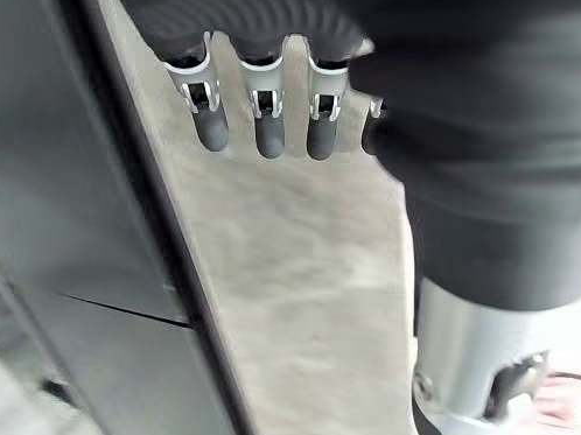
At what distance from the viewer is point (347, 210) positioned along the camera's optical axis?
240mm

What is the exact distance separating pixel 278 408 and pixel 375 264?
0.246 metres

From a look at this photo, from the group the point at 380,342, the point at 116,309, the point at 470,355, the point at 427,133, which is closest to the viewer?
the point at 427,133

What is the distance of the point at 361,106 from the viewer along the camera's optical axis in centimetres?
20.0

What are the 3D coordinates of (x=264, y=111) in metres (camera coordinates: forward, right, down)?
(0.167, -0.012, -0.047)

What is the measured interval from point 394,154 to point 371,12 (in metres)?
0.029

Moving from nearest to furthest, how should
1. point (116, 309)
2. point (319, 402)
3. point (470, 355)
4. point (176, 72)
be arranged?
point (470, 355), point (176, 72), point (319, 402), point (116, 309)

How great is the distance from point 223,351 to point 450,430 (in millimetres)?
321

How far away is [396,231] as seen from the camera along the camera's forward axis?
231 mm

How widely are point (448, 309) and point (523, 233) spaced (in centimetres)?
3.7

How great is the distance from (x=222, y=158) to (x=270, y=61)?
13.1cm

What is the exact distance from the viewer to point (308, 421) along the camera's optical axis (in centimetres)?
38.9

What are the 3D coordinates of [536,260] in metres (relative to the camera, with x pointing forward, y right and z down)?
(0.073, 0.051, 0.009)

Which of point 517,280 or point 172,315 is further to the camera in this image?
point 172,315

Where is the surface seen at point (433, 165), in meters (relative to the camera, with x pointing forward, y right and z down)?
(0.070, 0.028, -0.010)

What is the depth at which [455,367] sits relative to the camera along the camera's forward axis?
10.1 cm

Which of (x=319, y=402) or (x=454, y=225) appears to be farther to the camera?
(x=319, y=402)

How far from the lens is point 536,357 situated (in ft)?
0.298

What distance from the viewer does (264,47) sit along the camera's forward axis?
12.9 cm

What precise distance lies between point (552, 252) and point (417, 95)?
4.1cm

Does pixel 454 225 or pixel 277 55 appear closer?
pixel 454 225

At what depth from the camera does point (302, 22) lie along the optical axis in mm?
84

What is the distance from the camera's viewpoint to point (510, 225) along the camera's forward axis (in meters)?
0.069
